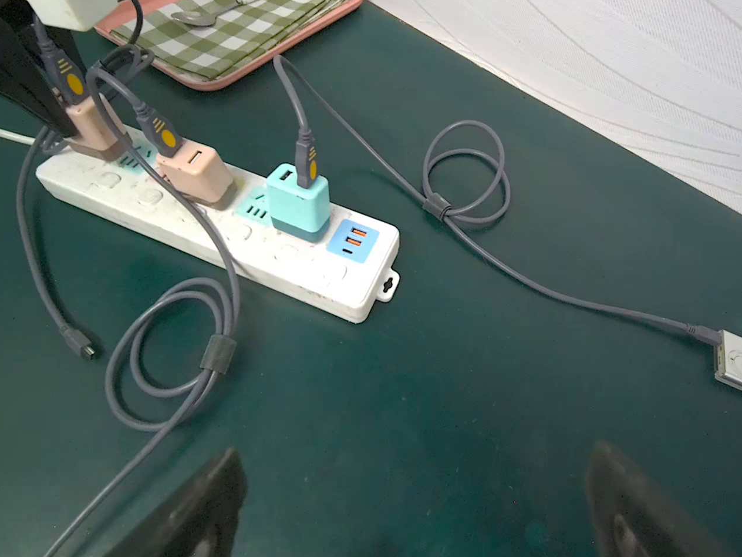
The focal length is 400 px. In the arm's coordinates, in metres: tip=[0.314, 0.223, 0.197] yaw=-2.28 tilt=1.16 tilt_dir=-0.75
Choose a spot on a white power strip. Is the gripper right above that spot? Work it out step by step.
White power strip: pixel (299, 272)
Where the gripper would land: (379, 547)
Gap right in the picture ≈ -0.074 m
Gap up in the picture ≈ 0.160 m
Picture right, in the arm's axes = (cos(yaw), sin(yaw)) = (cos(-2.28), sin(-2.28)) = (-0.651, -0.759)
Picture up, in the arm's axes = (-sin(yaw), cos(yaw)) = (0.759, -0.651)
Move = gap right × picture right + gap up × picture up = -0.074 × (-0.651, -0.759) + 0.160 × (0.759, -0.651) = (0.170, -0.048) m
Target = tip + move = (0.314, 0.223) + (0.170, -0.048) = (0.484, 0.175) m
Length of the move = √(0.170² + (-0.048)²) = 0.177 m
Lined up (within 0.02 m)? 0.177 ≥ 0.02, so no
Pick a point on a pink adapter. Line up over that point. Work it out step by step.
Pink adapter: pixel (96, 133)
Where the gripper would land: (379, 547)
Gap right in the picture ≈ -0.238 m
Gap up in the picture ≈ 0.232 m
Picture right, in the arm's axes = (cos(yaw), sin(yaw)) = (cos(-2.28), sin(-2.28)) = (-0.651, -0.759)
Picture up, in the arm's axes = (-sin(yaw), cos(yaw)) = (0.759, -0.651)
Move = gap right × picture right + gap up × picture up = -0.238 × (-0.651, -0.759) + 0.232 × (0.759, -0.651) = (0.331, 0.030) m
Target = tip + move = (0.314, 0.223) + (0.331, 0.030) = (0.645, 0.253) m
Length of the move = √(0.331² + 0.030²) = 0.332 m
Lined up already (within 0.02 m)? 0.332 ≥ 0.02, so no
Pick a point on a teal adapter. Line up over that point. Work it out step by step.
Teal adapter: pixel (299, 201)
Where the gripper would land: (379, 547)
Gap right in the picture ≈ -0.076 m
Gap up in the picture ≈ 0.189 m
Picture right, in the arm's axes = (cos(yaw), sin(yaw)) = (cos(-2.28), sin(-2.28)) = (-0.651, -0.759)
Picture up, in the arm's axes = (-sin(yaw), cos(yaw)) = (0.759, -0.651)
Move = gap right × picture right + gap up × picture up = -0.076 × (-0.651, -0.759) + 0.189 × (0.759, -0.651) = (0.193, -0.065) m
Target = tip + move = (0.314, 0.223) + (0.193, -0.065) = (0.507, 0.158) m
Length of the move = √(0.193² + (-0.065)²) = 0.204 m
Lined up already (within 0.02 m)? 0.204 ≥ 0.02, so no
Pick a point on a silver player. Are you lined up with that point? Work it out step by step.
Silver player: pixel (739, 362)
Where the gripper would land: (379, 547)
Gap right in the picture ≈ 0.281 m
Gap up in the picture ≈ 0.119 m
Picture right, in the arm's axes = (cos(yaw), sin(yaw)) = (cos(-2.28), sin(-2.28)) = (-0.651, -0.759)
Picture up, in the arm's axes = (-sin(yaw), cos(yaw)) = (0.759, -0.651)
Move = gap right × picture right + gap up × picture up = 0.281 × (-0.651, -0.759) + 0.119 × (0.759, -0.651) = (-0.093, -0.291) m
Target = tip + move = (0.314, 0.223) + (-0.093, -0.291) = (0.221, -0.068) m
Length of the move = √((-0.093)² + (-0.291)²) = 0.305 m
Lined up (within 0.02 m)? 0.305 ≥ 0.02, so no
